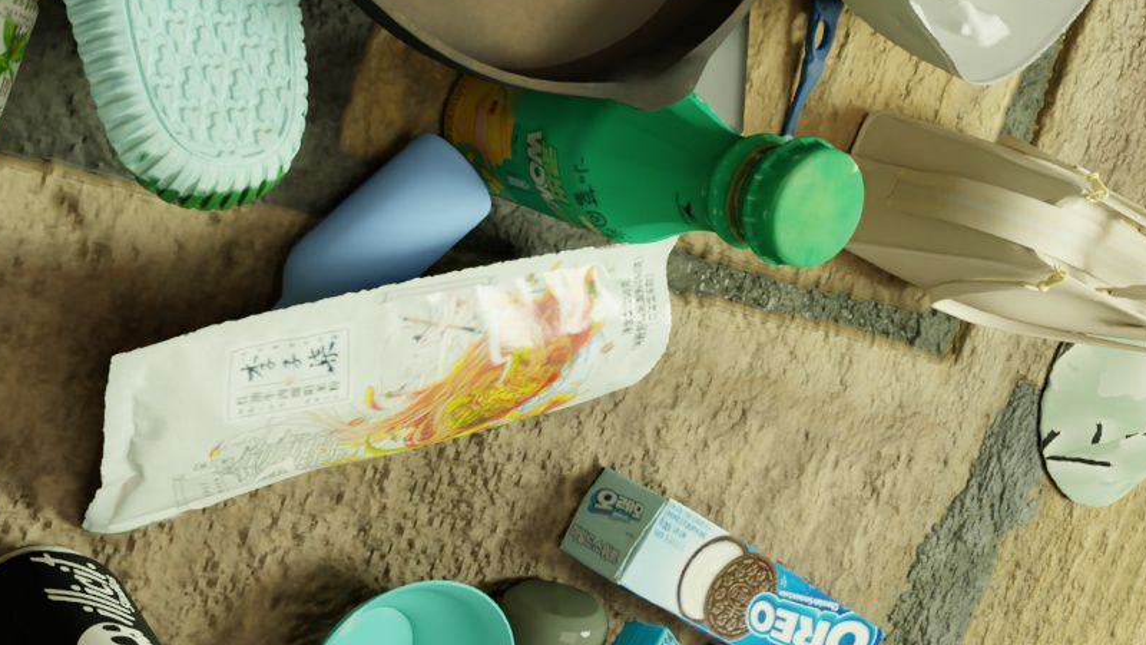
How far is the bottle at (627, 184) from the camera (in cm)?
53.7
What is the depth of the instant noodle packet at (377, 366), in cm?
58.6
